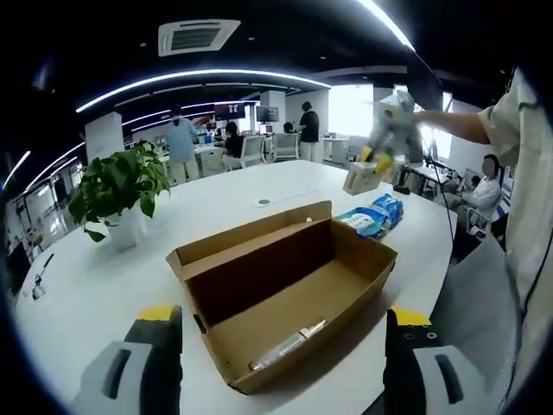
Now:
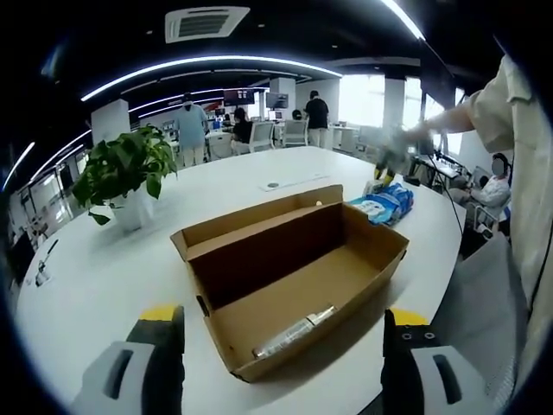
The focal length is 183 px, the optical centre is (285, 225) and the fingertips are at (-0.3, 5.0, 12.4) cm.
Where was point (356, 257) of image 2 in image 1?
[347, 270]
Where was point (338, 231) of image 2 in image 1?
[328, 246]
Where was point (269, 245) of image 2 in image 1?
[260, 264]
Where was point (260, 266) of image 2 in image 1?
[253, 284]
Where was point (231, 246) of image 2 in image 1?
[224, 266]
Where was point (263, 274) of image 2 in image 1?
[257, 291]
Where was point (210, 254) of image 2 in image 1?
[204, 274]
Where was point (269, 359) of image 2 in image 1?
[264, 371]
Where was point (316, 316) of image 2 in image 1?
[309, 330]
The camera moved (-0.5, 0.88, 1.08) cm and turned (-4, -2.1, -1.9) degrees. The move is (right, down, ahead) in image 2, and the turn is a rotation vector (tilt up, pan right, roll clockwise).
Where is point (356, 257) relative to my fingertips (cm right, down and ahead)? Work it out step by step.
Same point in image 1: (347, 270)
Lens distortion: small
Without the rotation = (347, 270) rotated by (4, 2.1, 1.9) degrees = (352, 259)
Disparity in x = 352 − 356 = -4 px, too small to triangulate
Depth ≈ 33.5 cm
Right of the camera ≈ 13.9 cm
Down from the camera ≈ 6.2 cm
Offset = (right, down, depth) − fingertips = (13.9, 6.2, 33.5) − (-0.3, 5.0, 12.4) = (14.2, 1.2, 21.1) cm
Between the fingers? no
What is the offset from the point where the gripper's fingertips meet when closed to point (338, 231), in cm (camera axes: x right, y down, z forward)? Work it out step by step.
Same point in image 1: (328, 246)
Lens distortion: small
Without the rotation = (328, 246) rotated by (4, 2.1, 1.9) degrees = (334, 235)
Disparity in x = 334 − 338 = -4 px, too small to triangulate
Depth ≈ 35.9 cm
Right of the camera ≈ 10.7 cm
Down from the camera ≈ 1.2 cm
Offset = (right, down, depth) − fingertips = (10.7, 1.2, 35.9) − (-0.3, 5.0, 12.4) = (11.0, -3.8, 23.5) cm
Between the fingers? no
